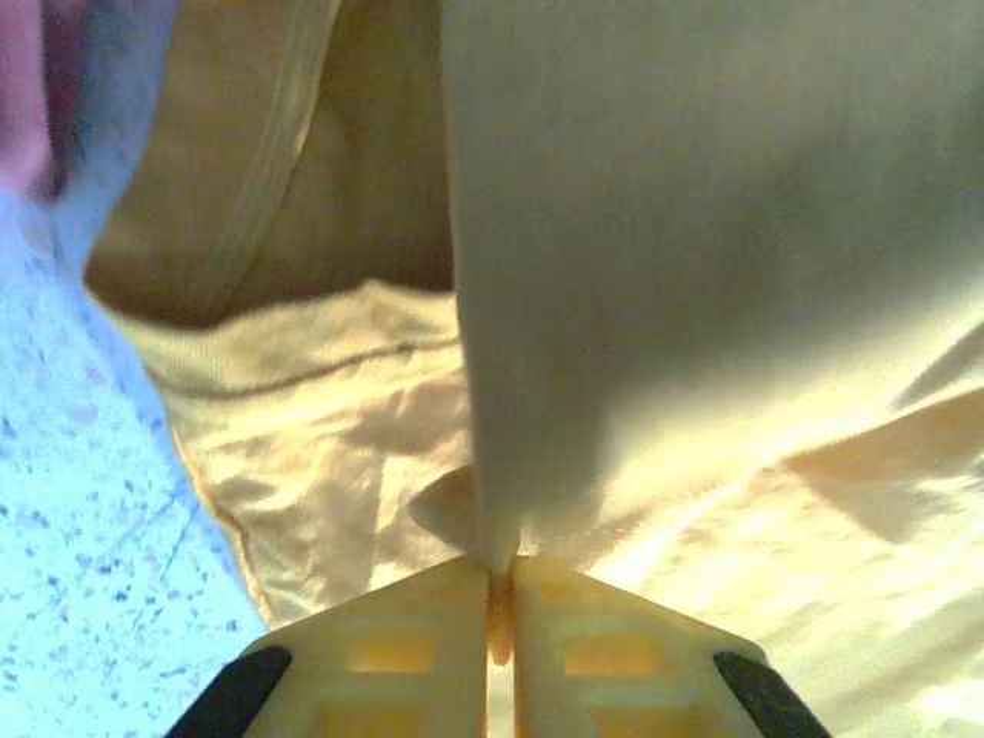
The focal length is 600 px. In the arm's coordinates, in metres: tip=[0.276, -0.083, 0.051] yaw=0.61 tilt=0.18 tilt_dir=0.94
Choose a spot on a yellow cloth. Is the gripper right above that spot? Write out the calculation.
Yellow cloth: pixel (801, 514)
Going straight down, the gripper lands at: (475, 482)
Gap right in the image ≈ 0.085 m
Gap up in the image ≈ -0.028 m
Image right, in the arm's axes = (cos(yaw), sin(yaw)) = (cos(0.61), sin(0.61)) = (0.820, 0.573)
Image up, in the arm's axes = (-sin(yaw), cos(yaw)) = (-0.573, 0.820)
Move = gap right · image right + gap up · image up = 0.085 · (0.820, 0.573) + (-0.028) · (-0.573, 0.820) = (0.086, 0.026) m
New position = tip + move = (0.276, -0.083) + (0.086, 0.026) = (0.362, -0.057) m
Distance to move = √(0.086² + 0.026²) = 0.090 m
Lined up (within 0.02 m)? 0.090 ≥ 0.02, so no
